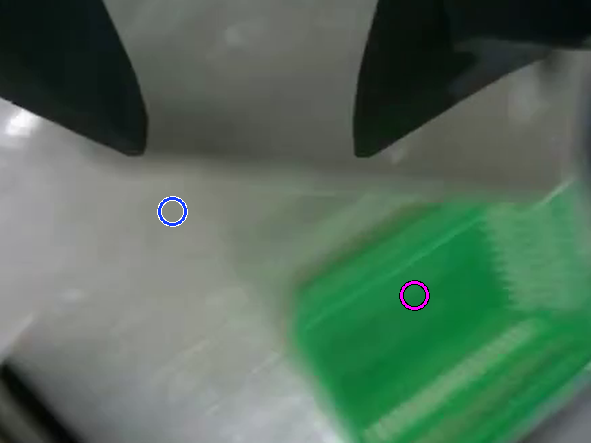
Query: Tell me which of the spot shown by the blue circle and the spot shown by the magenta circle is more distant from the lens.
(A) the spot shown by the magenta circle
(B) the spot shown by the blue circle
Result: A
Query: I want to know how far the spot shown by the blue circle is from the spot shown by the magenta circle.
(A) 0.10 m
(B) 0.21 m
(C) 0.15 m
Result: C
